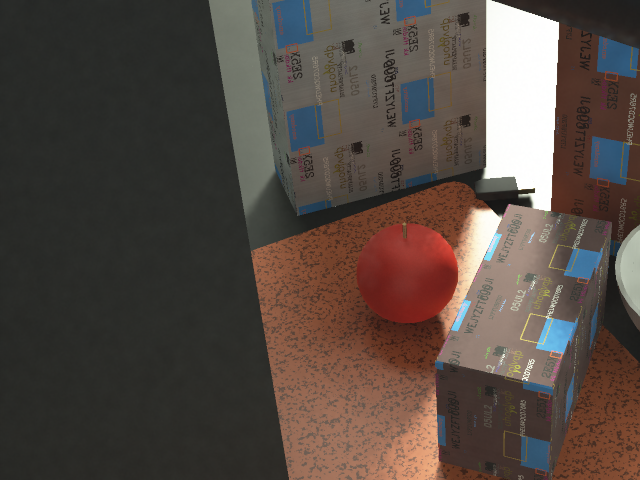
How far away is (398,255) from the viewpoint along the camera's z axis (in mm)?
691

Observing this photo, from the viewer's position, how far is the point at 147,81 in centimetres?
44.8

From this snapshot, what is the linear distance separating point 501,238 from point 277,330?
0.159 metres

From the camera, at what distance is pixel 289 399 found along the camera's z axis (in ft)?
2.247

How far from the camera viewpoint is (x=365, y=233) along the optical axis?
0.798 m

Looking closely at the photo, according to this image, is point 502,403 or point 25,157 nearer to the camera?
point 25,157

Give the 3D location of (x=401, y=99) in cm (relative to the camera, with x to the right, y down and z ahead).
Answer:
(5.5, -9.5, 78.9)

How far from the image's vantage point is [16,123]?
44.1cm

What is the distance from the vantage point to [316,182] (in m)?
0.810

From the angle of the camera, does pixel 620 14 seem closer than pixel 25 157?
Yes

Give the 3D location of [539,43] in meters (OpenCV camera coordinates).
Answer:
(0.184, -0.165, 0.976)

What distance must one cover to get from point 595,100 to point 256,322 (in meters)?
0.276

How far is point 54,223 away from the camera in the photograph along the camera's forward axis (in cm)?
47.3

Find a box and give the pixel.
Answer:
(522,344)

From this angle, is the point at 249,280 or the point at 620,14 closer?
the point at 620,14

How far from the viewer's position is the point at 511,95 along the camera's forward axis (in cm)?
91.9

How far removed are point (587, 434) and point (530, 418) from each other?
73 mm

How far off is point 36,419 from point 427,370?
0.251m
